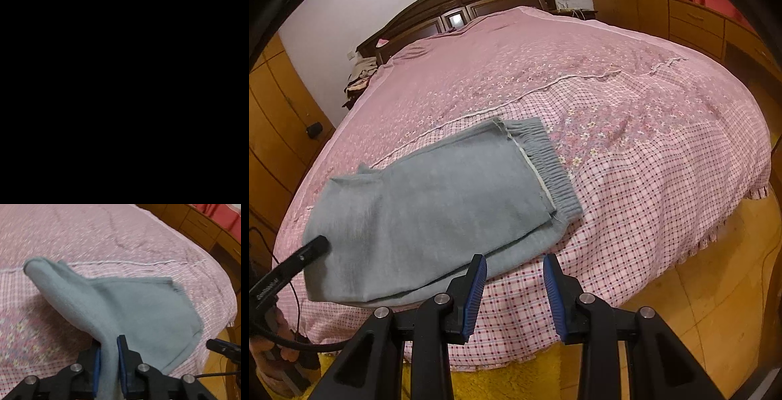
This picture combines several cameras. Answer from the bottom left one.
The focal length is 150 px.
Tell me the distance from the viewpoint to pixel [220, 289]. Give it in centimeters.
~50.5cm
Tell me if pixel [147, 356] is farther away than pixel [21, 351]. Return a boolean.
True
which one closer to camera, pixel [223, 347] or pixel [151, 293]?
Pixel [223, 347]
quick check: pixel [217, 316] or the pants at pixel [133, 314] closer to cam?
The pants at pixel [133, 314]
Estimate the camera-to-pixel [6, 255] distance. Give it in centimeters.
~21.9cm
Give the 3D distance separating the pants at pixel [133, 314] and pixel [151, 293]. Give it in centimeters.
~6.3cm
